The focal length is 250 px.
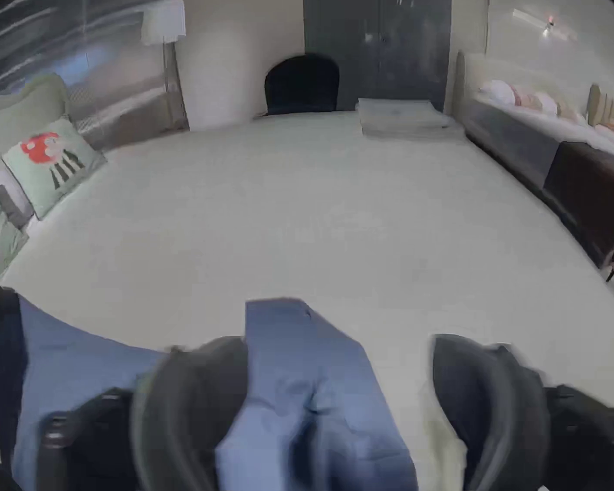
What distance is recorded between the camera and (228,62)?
6.122ft

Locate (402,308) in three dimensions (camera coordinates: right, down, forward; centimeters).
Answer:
(9.5, 6.6, 23.3)

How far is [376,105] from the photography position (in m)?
0.798

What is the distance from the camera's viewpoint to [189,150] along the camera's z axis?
703mm

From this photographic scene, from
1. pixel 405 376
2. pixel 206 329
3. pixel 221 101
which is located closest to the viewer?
pixel 405 376

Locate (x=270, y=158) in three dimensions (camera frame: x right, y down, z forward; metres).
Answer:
(-0.089, -0.204, 0.560)

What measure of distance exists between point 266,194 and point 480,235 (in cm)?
35.6

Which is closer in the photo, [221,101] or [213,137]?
[213,137]

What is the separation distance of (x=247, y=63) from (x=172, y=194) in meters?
2.142

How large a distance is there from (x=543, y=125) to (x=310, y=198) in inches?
65.12

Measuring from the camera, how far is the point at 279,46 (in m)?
1.791

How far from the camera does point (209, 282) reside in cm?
28.7

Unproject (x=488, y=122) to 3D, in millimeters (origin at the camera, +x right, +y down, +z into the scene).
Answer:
(1463, -1012, 1468)

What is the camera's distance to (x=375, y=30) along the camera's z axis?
162.6 centimetres

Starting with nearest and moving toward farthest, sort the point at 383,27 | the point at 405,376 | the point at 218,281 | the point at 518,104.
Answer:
the point at 405,376, the point at 218,281, the point at 518,104, the point at 383,27

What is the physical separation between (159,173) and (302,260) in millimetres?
542

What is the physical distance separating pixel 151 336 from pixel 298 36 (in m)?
2.496

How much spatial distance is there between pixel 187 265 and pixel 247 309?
0.122m

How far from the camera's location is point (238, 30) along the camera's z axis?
166.4 centimetres

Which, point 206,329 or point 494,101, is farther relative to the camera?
point 494,101

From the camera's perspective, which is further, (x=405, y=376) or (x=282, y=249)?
(x=282, y=249)

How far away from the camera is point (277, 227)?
0.354m

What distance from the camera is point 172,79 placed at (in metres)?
1.853
